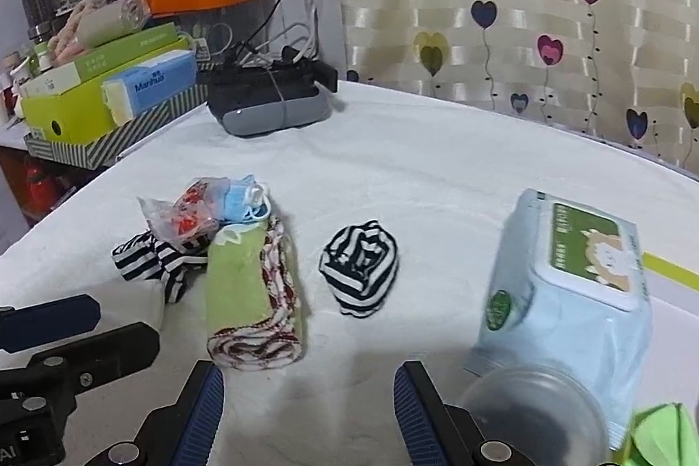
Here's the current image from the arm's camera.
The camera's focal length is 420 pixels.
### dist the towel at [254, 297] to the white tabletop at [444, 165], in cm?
26cm.

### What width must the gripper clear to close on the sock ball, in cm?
5cm.

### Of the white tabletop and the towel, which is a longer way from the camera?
The white tabletop.

